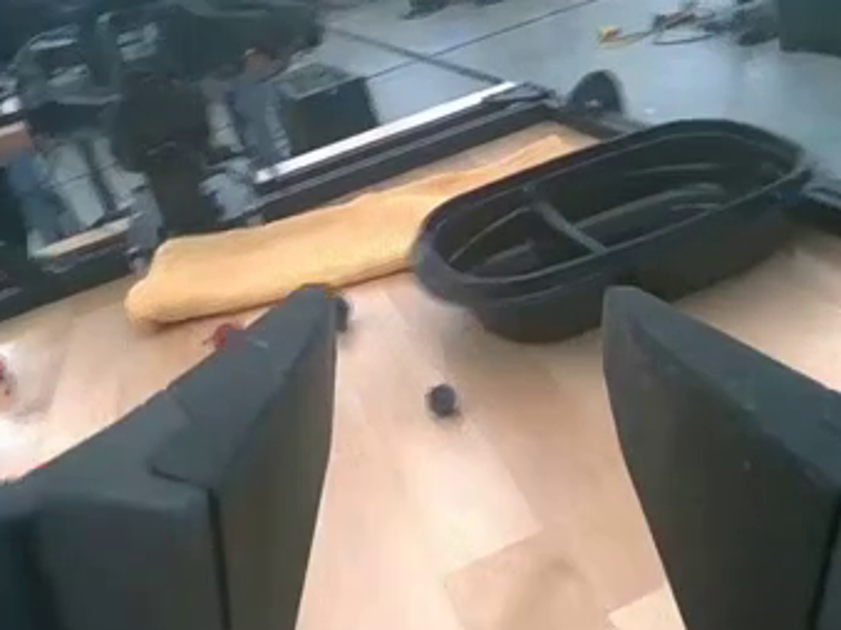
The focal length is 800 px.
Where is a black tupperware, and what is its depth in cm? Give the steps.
Location: (529, 241)
Opposite edges: (437, 294), (805, 158)
Apparent size = sqrt((805 - 437)**2 + (294 - 158)**2) = 392 px
True size ~ 22.5 cm
Distance = focal length * true size / apparent size = 800 * 22.5 / 392 = 45.9 cm
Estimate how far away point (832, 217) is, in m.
0.455
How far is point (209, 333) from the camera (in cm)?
57.0
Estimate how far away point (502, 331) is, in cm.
43.9
